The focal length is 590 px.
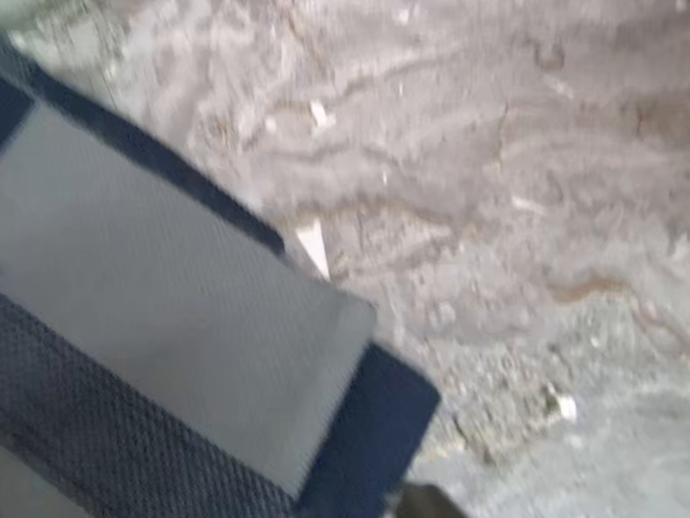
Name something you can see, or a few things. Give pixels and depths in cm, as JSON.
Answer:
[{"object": "cloth", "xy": [96, 255], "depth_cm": 18.0}]

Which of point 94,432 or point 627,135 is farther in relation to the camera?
point 627,135

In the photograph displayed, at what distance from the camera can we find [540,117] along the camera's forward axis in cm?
24.7

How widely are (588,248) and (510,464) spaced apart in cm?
7.7

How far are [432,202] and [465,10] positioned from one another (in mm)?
83

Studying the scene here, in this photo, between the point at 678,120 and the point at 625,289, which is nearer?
the point at 625,289

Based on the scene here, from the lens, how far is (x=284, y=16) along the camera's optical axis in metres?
0.224

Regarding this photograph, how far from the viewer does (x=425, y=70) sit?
0.237m

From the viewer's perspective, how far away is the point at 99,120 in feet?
0.625

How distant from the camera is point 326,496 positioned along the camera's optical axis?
0.613ft

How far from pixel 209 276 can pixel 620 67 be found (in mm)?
187

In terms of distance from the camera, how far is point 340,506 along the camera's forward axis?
188 mm

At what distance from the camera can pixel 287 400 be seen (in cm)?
19.0

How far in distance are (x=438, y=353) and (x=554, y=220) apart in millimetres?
67

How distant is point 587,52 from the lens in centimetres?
26.2

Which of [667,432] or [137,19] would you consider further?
[667,432]

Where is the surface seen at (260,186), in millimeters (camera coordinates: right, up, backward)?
(-31, 24, -204)

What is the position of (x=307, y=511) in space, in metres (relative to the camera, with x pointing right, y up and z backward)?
(-0.013, -0.068, -0.184)
